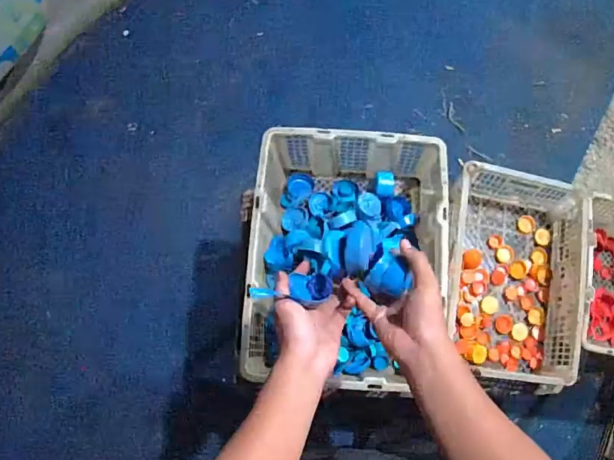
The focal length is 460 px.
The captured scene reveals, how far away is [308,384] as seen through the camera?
18.93 inches

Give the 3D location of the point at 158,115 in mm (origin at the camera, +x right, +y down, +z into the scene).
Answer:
(-537, -425, 1588)

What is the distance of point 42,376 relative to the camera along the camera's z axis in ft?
4.521

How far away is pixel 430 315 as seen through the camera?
18.77 inches

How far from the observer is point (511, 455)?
377mm

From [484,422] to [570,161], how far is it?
1441 mm

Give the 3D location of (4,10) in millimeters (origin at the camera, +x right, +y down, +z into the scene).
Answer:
(-996, -771, 1166)

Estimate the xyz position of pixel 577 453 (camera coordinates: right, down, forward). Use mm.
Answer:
(905, 714, 1210)

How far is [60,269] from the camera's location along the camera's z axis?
1.485 metres

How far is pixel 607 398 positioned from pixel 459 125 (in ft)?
3.512

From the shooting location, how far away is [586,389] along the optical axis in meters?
1.261

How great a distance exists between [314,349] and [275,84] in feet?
4.164

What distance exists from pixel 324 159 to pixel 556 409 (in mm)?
1142

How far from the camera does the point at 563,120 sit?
1.527m

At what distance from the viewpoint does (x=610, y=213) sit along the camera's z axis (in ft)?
3.235

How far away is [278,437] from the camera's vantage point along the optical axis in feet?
1.433
